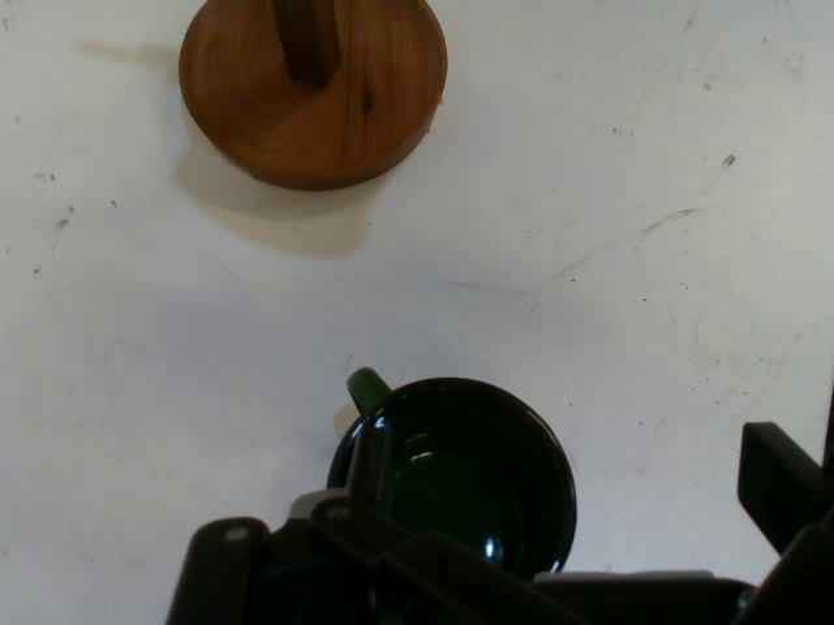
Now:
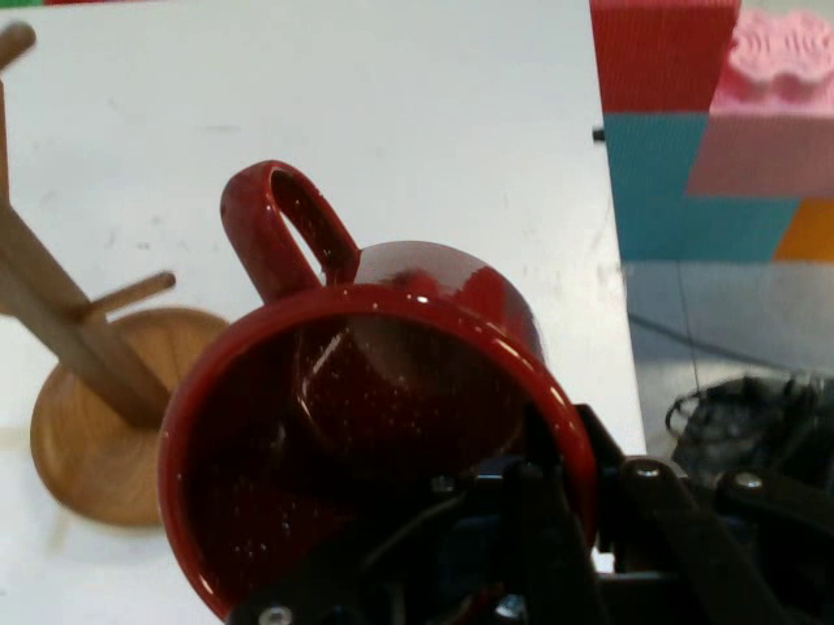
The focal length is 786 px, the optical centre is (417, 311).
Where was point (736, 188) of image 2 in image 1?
out of view
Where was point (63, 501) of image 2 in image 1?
[202, 129]
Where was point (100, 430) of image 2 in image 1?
[255, 69]
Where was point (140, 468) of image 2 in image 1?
[288, 119]
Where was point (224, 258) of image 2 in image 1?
out of view
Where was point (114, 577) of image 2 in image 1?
[235, 221]
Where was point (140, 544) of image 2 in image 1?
[270, 198]
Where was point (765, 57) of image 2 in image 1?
out of view
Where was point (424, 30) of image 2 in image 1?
out of view
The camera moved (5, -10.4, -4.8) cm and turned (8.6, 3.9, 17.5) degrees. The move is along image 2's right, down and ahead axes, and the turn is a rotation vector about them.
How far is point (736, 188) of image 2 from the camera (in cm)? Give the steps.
Match in image 1: out of view, so can't triangulate
Estimated depth ≈ 100.7 cm
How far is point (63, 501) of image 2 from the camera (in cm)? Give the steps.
Match in image 1: (202, 129)
Lens distortion: small
Corrected for the turn = (202, 129) rotated by (-8.6, -3.9, -17.5) degrees = (121, 327)
Disparity in y = 327 - 501 = -174 px
Pixels from centre = 327 - 311 = 16 px
Depth = (focal length · move down - pixels from centre · move ahead) / disparity = (786 · (-10.4) - 16 · (-4.8)) / (-174) = (-8174.4 - (-76.8)) / (-174) = -8097.6 / (-174) = 46.5 cm
